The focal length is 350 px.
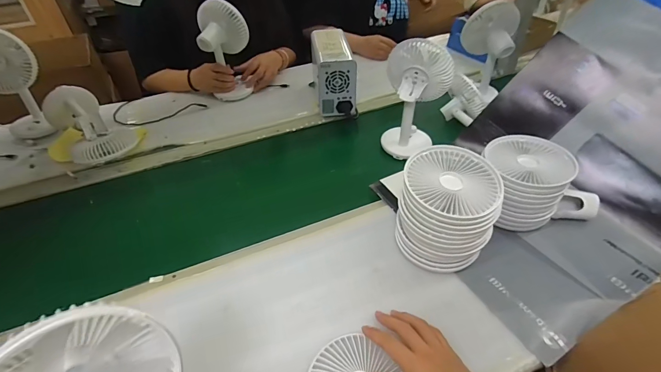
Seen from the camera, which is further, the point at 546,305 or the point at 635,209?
the point at 635,209

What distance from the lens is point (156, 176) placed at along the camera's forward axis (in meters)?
0.764

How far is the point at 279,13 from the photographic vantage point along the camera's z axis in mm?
1193

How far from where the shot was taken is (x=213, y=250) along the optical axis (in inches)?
33.75

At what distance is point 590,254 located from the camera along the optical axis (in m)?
0.541

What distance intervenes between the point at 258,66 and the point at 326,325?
0.757 metres

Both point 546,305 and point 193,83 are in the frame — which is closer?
point 546,305

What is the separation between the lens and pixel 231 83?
934 mm

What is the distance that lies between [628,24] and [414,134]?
412mm

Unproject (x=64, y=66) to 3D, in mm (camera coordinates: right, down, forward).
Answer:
(-1002, -451, 1306)

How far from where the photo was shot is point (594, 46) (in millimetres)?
679

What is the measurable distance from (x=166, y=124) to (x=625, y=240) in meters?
0.950

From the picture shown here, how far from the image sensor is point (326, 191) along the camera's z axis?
0.957 m

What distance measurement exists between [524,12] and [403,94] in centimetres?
59.4

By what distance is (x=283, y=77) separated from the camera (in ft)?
3.298

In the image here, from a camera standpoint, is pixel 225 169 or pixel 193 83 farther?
pixel 193 83

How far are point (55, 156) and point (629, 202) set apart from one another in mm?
1121

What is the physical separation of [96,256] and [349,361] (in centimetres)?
54.6

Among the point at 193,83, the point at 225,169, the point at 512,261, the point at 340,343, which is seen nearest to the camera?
the point at 340,343

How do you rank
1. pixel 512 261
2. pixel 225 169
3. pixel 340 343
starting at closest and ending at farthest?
1. pixel 340 343
2. pixel 512 261
3. pixel 225 169

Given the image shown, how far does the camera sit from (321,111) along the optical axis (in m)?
0.867

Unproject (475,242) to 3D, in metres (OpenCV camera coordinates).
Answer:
(0.202, 0.078, 0.482)

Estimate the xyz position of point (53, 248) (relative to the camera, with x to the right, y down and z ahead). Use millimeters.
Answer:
(-503, 113, 629)
